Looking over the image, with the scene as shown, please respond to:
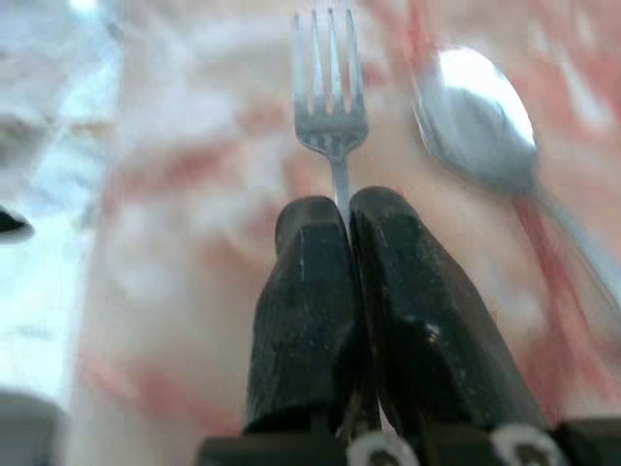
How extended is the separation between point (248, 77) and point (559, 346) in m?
0.163

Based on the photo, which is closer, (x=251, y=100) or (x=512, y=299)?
(x=512, y=299)

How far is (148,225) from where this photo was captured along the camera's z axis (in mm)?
137

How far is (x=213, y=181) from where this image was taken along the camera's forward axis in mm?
146

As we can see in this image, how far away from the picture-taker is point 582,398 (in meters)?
0.095

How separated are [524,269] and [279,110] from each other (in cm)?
11.0

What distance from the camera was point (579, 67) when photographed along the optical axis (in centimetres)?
17.0

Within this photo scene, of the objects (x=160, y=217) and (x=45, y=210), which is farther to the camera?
(x=45, y=210)

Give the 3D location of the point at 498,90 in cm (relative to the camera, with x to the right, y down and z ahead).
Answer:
(5.9, -4.4, 12.1)

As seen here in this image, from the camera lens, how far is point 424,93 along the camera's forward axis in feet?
0.427

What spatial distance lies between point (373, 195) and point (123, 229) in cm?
8.9

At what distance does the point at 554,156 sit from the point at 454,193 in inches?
1.68

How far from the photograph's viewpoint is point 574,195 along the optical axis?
0.416ft

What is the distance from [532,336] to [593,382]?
0.016 metres

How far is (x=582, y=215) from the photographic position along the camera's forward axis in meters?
0.122

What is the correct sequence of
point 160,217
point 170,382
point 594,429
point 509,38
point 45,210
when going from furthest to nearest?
1. point 45,210
2. point 509,38
3. point 160,217
4. point 170,382
5. point 594,429

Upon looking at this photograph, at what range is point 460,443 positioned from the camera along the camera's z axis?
57mm

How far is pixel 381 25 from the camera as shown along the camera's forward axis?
0.205 m

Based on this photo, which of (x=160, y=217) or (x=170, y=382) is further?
(x=160, y=217)

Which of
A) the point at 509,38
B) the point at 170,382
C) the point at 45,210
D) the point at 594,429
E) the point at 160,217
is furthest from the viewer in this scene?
the point at 45,210

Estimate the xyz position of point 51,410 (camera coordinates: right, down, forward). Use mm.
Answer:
(-69, 48, 103)

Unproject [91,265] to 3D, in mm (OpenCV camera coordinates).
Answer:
(-74, 12, 130)

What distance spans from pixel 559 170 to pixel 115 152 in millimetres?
171
